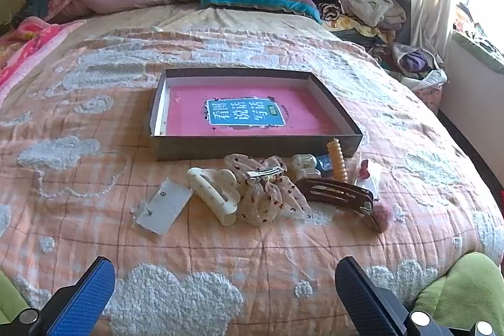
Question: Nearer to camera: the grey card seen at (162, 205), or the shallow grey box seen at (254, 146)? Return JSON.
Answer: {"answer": "grey card"}

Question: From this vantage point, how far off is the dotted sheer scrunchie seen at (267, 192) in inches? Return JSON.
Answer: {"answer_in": 11.4}

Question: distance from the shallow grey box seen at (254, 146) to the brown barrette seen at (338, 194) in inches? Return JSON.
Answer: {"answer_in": 4.9}

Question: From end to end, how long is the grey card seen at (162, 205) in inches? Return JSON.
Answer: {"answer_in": 2.5}

